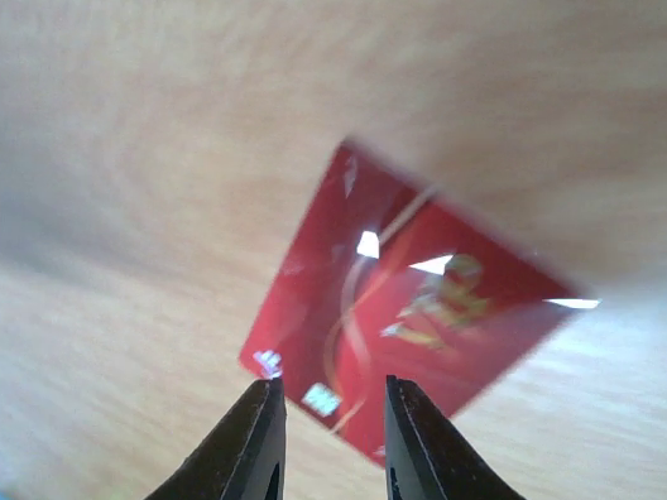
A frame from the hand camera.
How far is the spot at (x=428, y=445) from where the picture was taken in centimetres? 6.9 cm
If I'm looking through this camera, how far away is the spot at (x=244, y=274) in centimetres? 12.6 cm
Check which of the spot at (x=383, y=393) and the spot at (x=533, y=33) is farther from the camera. The spot at (x=383, y=393)
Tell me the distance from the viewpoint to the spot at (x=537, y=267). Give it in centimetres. 8.8 cm
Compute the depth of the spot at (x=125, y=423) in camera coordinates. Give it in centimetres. 21.3 cm
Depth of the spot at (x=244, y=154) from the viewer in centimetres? 10.5 cm
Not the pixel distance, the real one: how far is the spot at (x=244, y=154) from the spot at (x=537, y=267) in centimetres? 6.2 cm
